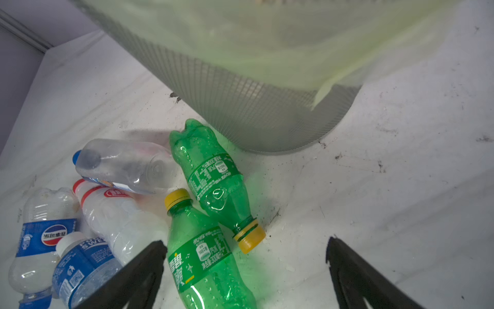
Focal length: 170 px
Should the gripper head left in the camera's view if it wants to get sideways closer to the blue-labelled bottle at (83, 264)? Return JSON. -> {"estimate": "yes"}
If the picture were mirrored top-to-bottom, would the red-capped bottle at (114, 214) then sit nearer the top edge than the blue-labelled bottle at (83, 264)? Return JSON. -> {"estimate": "no"}
